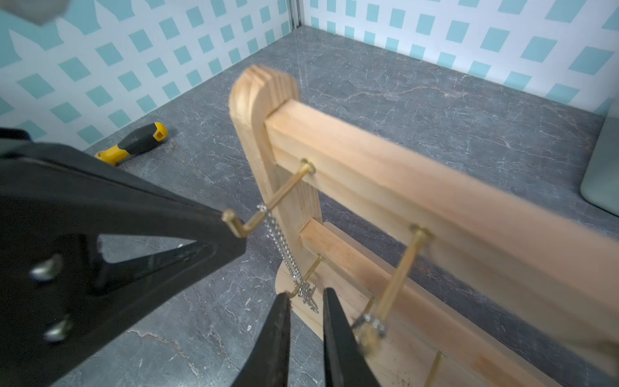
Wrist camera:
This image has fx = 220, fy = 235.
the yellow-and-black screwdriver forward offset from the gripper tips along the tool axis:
28 cm
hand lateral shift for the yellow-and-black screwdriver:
26 cm to the left
